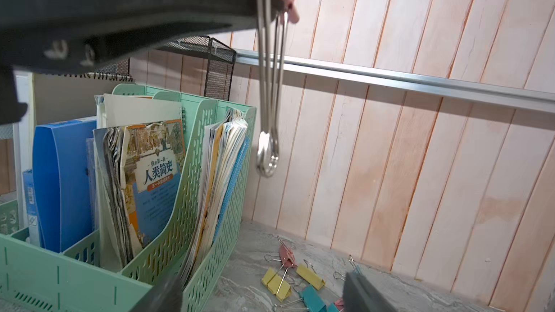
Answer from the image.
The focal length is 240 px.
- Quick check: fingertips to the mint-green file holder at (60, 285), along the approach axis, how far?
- The mint-green file holder at (60, 285) is 12.7 cm ahead.
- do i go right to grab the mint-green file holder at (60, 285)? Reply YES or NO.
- NO
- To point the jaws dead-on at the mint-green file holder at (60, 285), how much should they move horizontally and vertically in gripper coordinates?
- The alignment correction needed for the mint-green file holder at (60, 285) in the end effector's frame is 24.7 cm left and 18.1 cm down.
